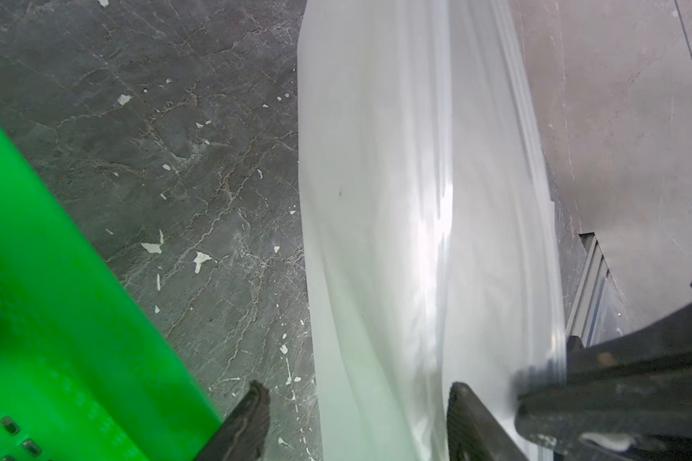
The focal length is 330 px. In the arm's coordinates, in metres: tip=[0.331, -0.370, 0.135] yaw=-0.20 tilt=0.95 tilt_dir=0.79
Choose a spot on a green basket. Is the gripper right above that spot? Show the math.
Green basket: at (81, 414)
Where the gripper would land: (358, 407)
Error right in the picture ≈ -0.064 m
Error up in the picture ≈ -0.011 m
Picture right, in the arm's axes = (cos(yaw), sin(yaw)) = (cos(-0.20), sin(-0.20)) = (0.980, -0.199)
Picture up, in the arm's axes = (-sin(yaw), cos(yaw)) = (0.199, 0.980)
Move = error right × picture right + error up × picture up = -0.064 × (0.980, -0.199) + (-0.011) × (0.199, 0.980) = (-0.065, 0.002) m
Goal = tip + move = (0.331, -0.370) + (-0.065, 0.002) = (0.266, -0.368) m
Length of the move = √((-0.065)² + 0.002²) = 0.065 m
Lined up (within 0.02 m)? 0.065 ≥ 0.02, so no
